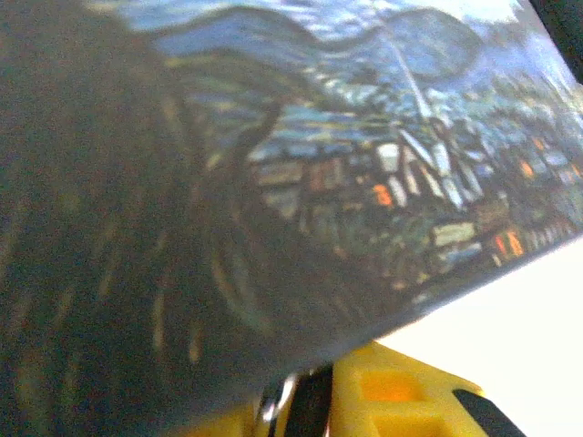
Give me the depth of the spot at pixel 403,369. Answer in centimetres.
The distance between the lens and the spot at pixel 403,369 is 7.1 cm.

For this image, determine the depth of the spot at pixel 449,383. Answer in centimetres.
The spot at pixel 449,383 has a depth from the camera of 6.5 cm.

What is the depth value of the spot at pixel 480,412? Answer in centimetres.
Relative to the camera, the spot at pixel 480,412 sits at a depth of 5.7 cm.

